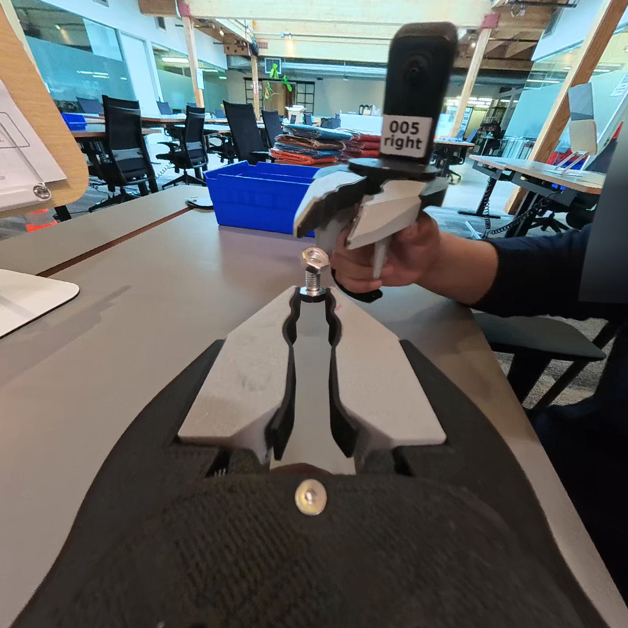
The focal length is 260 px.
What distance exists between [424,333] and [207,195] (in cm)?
74.3

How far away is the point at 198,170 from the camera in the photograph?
13.289 feet

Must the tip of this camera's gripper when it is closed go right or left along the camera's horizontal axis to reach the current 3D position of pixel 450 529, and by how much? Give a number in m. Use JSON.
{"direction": "right", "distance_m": 0.024}

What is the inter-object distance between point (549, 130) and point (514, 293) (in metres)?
4.349

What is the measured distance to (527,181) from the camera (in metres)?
2.205

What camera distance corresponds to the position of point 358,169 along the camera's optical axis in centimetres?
21.0

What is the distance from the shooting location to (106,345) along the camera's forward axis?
0.268 metres

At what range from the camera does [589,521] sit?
0.210 meters

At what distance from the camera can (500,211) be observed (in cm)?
374.9

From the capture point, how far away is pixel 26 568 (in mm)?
137

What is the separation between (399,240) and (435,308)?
16.9 cm

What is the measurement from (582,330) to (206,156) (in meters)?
4.373

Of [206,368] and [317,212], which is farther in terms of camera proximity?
[317,212]

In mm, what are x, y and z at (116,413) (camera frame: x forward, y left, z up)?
(210, 157, -79)

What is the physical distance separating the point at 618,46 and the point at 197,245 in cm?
642.3

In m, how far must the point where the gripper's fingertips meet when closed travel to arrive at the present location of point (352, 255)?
0.095

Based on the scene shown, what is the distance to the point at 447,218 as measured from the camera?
136.71 inches

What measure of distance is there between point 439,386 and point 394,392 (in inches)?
0.55

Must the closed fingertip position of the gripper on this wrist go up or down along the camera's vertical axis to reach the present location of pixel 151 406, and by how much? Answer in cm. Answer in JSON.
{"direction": "down", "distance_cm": 4.0}

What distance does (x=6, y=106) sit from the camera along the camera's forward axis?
0.792 ft

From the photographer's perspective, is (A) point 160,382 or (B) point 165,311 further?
(B) point 165,311

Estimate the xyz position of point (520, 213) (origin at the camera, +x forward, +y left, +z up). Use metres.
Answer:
(2.723, -2.131, 1.043)

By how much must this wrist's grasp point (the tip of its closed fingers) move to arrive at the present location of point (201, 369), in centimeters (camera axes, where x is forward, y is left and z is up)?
(-7.0, 3.5, -3.2)

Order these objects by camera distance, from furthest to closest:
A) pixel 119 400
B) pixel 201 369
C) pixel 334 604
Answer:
pixel 119 400
pixel 201 369
pixel 334 604

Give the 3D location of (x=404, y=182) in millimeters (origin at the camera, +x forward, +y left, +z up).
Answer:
(183, -63, 92)

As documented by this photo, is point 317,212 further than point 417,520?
Yes

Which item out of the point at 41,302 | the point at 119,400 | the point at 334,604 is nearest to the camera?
the point at 334,604
